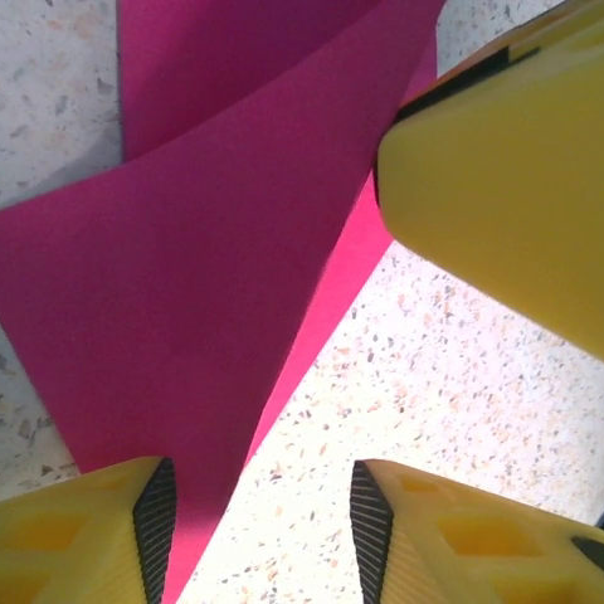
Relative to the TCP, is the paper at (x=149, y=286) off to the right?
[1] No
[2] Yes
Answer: 1
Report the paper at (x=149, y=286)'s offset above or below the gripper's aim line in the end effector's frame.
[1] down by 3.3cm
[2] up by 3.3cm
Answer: 2
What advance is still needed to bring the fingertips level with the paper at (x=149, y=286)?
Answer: 1.7cm
